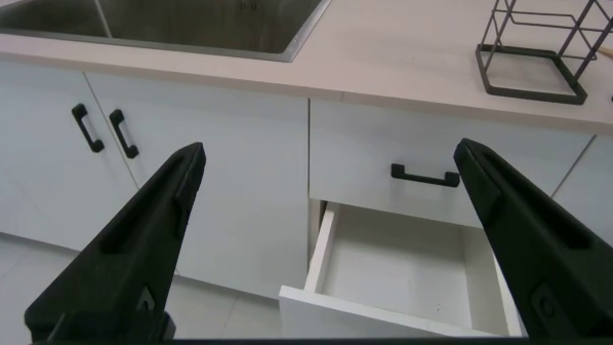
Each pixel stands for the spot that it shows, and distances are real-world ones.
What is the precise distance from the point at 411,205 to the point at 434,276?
220 mm

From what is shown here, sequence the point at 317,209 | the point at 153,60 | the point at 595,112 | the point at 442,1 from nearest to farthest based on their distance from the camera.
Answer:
1. the point at 595,112
2. the point at 153,60
3. the point at 317,209
4. the point at 442,1

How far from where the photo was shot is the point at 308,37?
607 millimetres

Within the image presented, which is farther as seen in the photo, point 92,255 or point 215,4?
point 215,4

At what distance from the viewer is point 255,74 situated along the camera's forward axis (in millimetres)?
491

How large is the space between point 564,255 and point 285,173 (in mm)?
532

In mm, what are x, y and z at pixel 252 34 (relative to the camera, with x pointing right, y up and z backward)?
(-141, 361, -885)

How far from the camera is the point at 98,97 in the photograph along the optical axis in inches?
23.26

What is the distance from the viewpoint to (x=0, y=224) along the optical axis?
3.351ft

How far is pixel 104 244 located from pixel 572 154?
0.561 meters

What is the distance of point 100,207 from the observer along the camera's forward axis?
0.823m

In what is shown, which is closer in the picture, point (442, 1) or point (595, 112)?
point (595, 112)

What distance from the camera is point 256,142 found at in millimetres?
569

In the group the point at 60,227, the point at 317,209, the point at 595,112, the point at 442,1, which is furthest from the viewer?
the point at 60,227

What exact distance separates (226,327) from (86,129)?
631 mm

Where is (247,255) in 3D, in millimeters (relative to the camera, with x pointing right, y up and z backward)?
(-139, -195, -802)

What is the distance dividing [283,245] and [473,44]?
53.8 centimetres

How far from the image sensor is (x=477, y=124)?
460 millimetres

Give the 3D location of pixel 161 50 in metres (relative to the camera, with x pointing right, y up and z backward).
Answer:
(-0.238, 0.199, -0.556)

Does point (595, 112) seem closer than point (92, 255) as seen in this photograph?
No

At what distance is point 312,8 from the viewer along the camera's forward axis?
2.655 feet

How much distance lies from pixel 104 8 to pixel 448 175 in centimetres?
100.3

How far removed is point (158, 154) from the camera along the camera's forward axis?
64.9 centimetres
